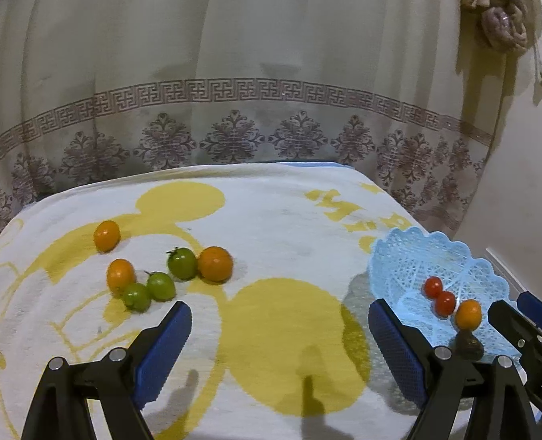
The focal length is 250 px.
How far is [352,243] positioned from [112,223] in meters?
0.326

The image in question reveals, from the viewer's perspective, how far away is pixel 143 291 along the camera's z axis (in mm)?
216

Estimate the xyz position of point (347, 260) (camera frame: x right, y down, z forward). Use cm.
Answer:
(9.5, 5.0, 29.3)

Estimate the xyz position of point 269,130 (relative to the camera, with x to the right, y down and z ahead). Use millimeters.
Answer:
(-4, -207, 541)

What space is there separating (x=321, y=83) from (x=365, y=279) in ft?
1.444

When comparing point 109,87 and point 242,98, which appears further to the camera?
point 242,98

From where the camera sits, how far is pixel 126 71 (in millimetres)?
348

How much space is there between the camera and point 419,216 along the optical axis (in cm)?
86.2

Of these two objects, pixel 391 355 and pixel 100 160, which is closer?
pixel 391 355

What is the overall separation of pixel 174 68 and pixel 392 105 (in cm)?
48.7

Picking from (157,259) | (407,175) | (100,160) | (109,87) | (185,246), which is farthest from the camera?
(407,175)

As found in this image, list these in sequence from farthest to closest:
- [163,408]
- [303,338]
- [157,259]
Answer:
[157,259] → [303,338] → [163,408]

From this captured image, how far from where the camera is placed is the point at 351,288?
0.846 feet

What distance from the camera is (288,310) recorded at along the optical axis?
0.235 meters

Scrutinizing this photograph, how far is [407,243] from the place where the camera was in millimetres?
263

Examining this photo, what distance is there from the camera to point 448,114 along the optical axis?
0.629 meters

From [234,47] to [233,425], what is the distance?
1.854ft

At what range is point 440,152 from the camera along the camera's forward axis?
717 millimetres

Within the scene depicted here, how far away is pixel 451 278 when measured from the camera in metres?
0.250

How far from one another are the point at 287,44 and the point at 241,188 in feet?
1.070

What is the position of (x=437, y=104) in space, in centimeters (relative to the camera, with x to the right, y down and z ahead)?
(42.9, -31.1, 48.2)

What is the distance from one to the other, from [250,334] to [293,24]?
554mm
